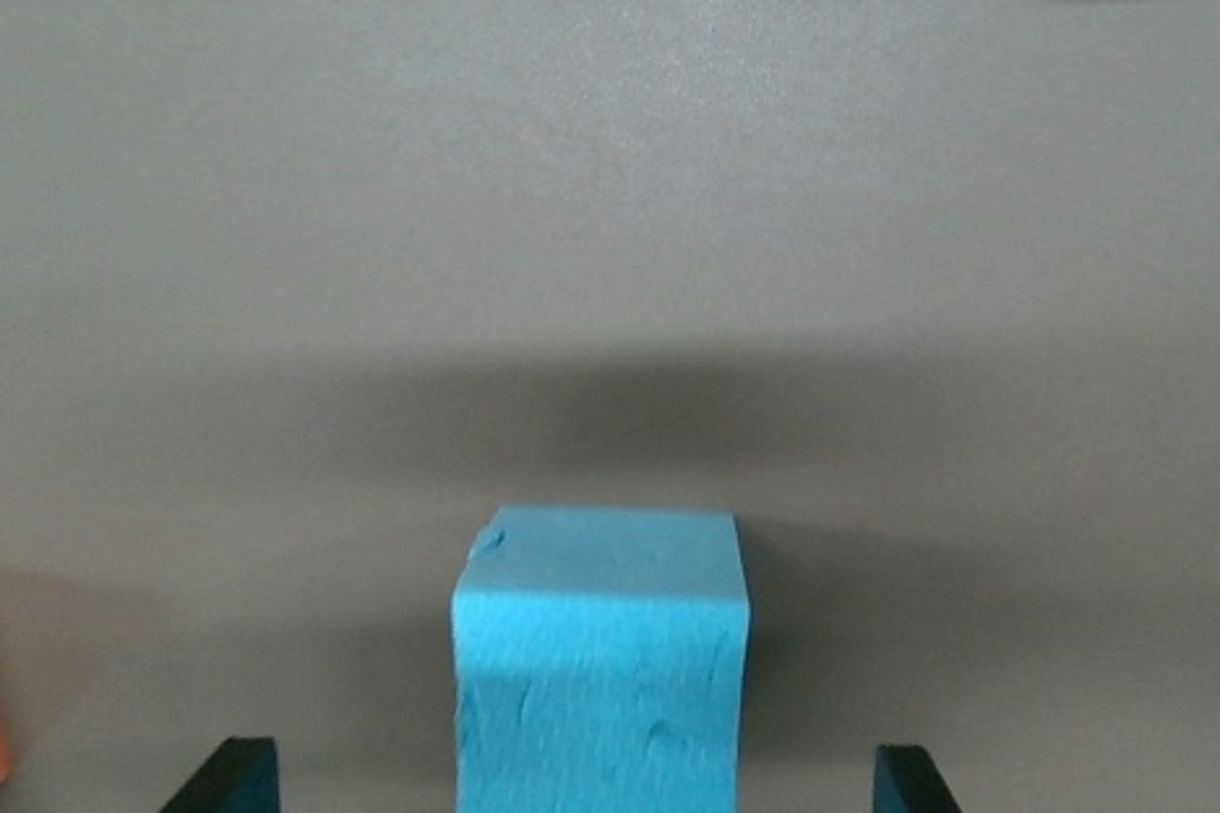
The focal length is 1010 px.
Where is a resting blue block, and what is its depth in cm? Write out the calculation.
Position in the image: (598, 621)
Edge pixels: (459, 685), (738, 694)
Span in pixels = √((738 − 459)² + (694 − 685)²) = 279 px
Real span ≈ 5.5 cm
Depth = focal length × real span / span in pixels = 1010 × 5.5 / 279 = 19.9 cm
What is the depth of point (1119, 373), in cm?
24.8
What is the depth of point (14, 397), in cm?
25.0
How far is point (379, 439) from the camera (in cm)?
25.2
